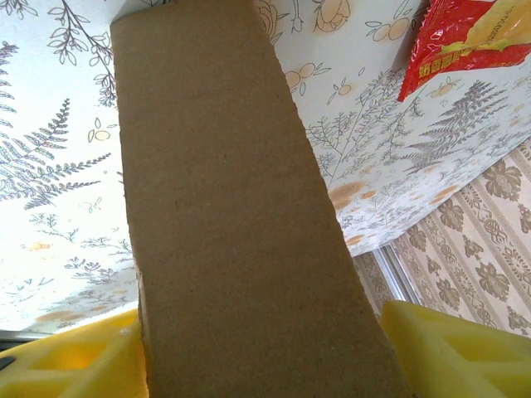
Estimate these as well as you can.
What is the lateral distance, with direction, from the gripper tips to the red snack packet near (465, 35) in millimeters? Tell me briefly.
Estimate: 100 millimeters to the right.
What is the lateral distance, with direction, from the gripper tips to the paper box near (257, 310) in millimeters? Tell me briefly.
Estimate: 4 millimeters to the left.
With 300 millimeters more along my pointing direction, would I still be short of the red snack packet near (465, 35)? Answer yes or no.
no
